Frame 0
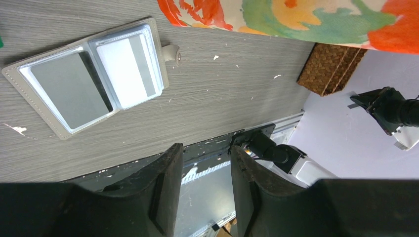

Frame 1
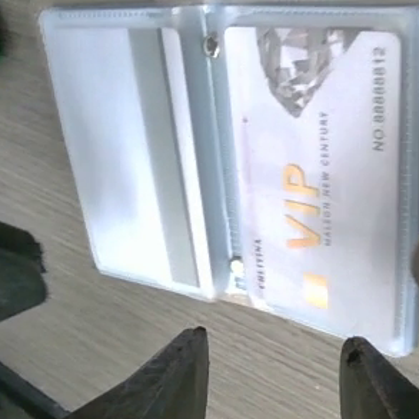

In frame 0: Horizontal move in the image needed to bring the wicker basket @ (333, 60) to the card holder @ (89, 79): left.
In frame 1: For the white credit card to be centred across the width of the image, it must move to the left.
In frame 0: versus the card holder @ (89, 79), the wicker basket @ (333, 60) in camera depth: farther
